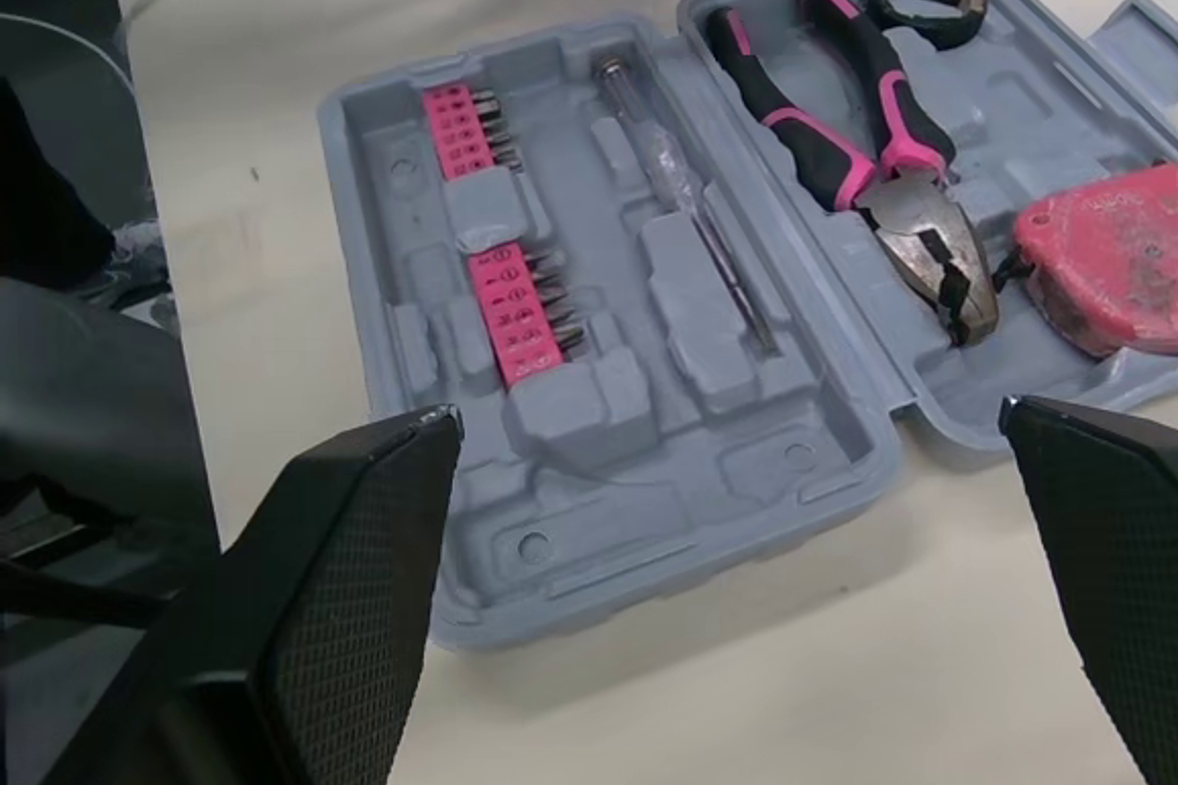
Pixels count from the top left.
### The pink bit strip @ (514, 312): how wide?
1.6 cm

